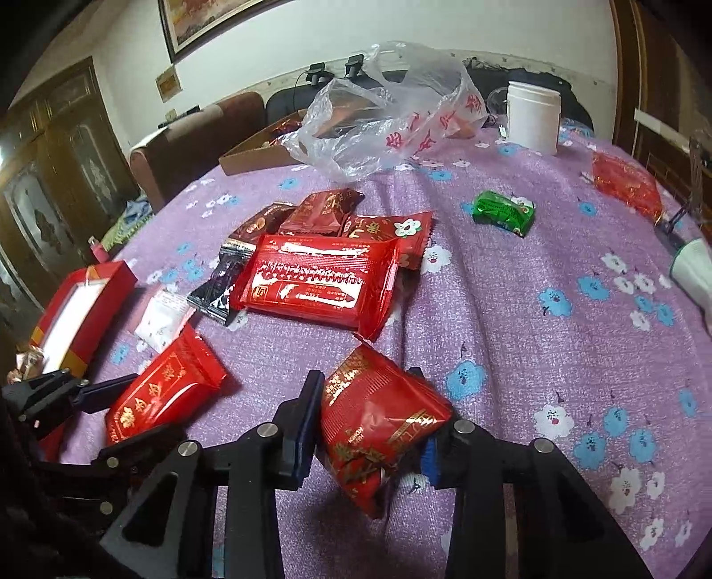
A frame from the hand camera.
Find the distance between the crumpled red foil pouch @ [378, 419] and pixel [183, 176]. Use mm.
1505 millimeters.

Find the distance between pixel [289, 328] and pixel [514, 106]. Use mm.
404 millimeters.

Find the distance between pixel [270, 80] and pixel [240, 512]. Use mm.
2074 millimeters.

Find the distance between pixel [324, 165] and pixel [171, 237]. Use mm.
223 millimeters.

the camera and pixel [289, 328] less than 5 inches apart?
No.

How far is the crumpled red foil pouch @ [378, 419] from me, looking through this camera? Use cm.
8.1 centimeters.

